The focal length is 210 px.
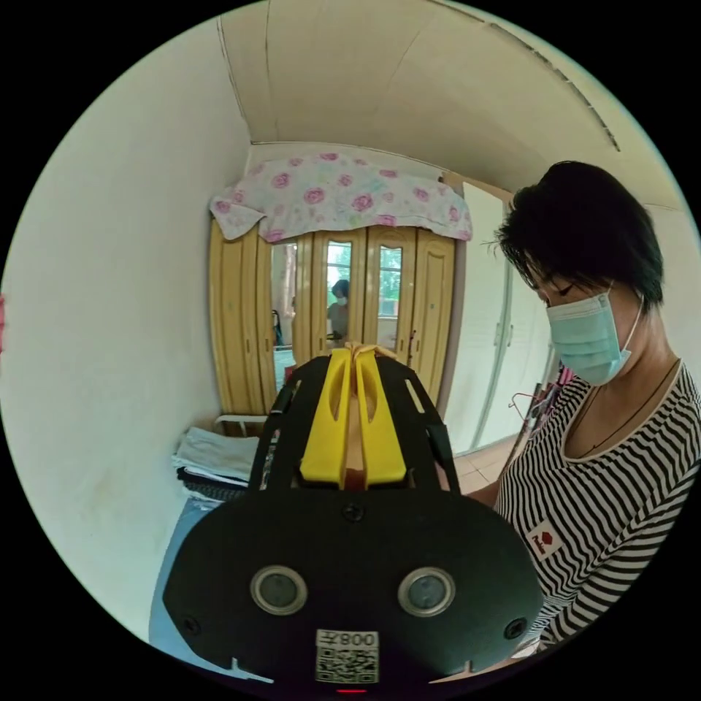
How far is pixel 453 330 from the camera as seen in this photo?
225.6 centimetres

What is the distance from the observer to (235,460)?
1.20 meters

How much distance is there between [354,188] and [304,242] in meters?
0.72

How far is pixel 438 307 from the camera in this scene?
213.6 centimetres

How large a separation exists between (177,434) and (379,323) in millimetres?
2099

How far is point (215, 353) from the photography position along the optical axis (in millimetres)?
1750

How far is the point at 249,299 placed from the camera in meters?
1.69

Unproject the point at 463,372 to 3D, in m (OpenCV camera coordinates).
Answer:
(1.394, 0.190, 2.349)

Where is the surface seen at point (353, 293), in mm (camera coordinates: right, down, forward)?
(16, -626, 1936)

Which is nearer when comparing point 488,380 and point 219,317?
point 219,317

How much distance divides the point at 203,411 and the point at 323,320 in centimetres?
149.8

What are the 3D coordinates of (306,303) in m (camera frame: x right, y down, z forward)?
(-0.429, -0.507, 1.853)

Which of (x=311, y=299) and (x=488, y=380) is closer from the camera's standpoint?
(x=311, y=299)

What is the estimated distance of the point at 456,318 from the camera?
2.20 m

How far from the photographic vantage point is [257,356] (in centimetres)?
184.4

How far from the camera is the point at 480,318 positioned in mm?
2196

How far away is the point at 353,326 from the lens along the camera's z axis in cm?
202.3

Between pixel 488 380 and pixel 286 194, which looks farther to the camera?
pixel 488 380

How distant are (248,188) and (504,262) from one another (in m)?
3.06

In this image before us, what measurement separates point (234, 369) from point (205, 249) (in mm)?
1222

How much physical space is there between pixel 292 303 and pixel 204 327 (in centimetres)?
92.6
